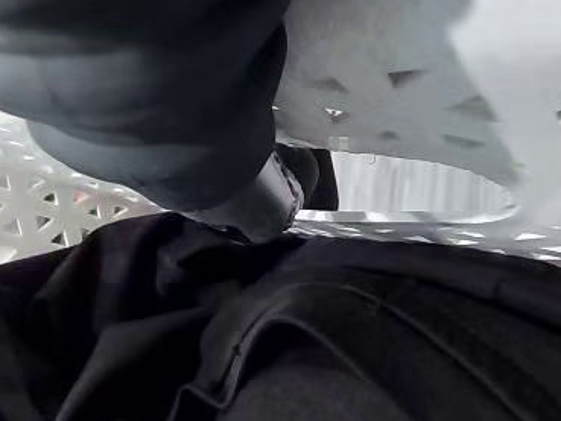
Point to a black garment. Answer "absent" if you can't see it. (362, 405)
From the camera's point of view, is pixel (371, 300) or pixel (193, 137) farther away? Pixel (371, 300).
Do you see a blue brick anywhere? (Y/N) N.
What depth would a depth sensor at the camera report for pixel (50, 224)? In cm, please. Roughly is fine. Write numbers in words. Twenty centimetres.
